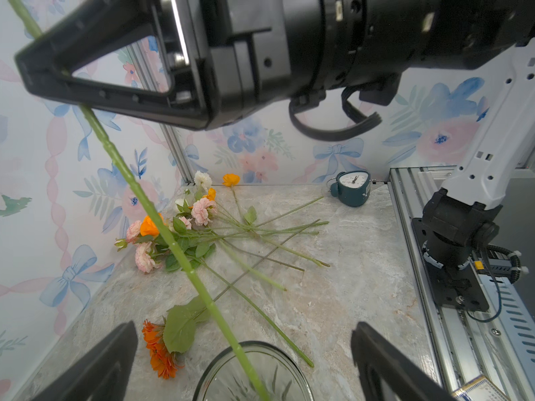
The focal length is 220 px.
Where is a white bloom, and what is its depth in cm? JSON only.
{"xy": [202, 178], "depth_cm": 75.8}
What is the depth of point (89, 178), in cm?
57.7
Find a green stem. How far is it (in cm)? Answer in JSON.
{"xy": [303, 355], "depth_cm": 37.1}
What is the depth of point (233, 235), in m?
0.614
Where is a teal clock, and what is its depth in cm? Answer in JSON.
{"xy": [352, 185], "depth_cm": 57.9}
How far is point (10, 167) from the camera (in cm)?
43.7
